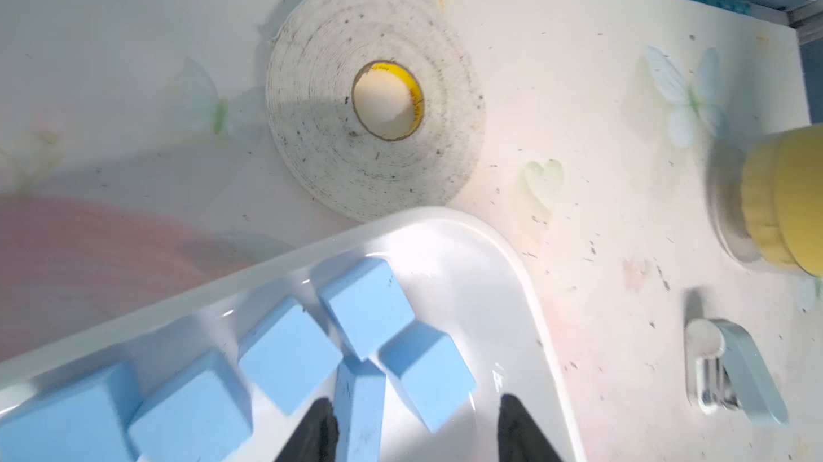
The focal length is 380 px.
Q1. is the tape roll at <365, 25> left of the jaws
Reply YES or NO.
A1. YES.

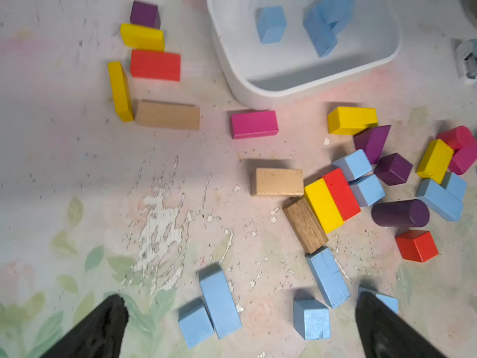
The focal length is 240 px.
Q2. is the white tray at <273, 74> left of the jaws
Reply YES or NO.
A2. NO.

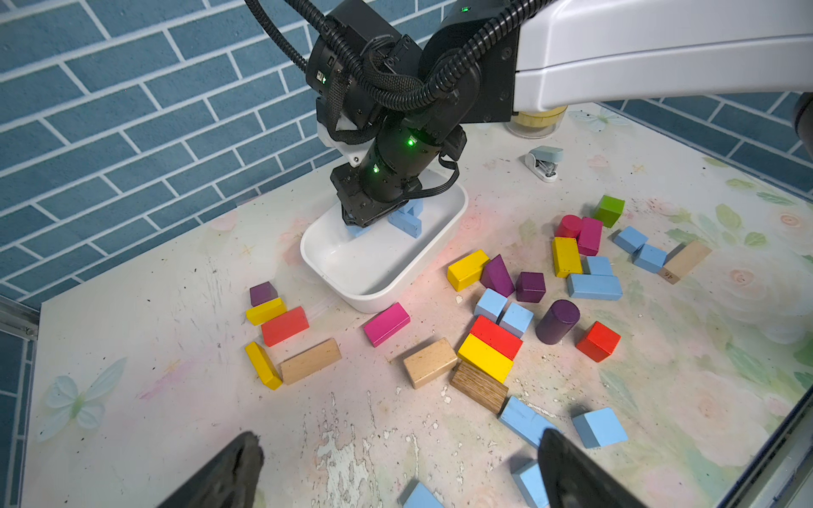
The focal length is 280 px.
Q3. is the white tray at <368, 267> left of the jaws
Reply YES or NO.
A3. YES.

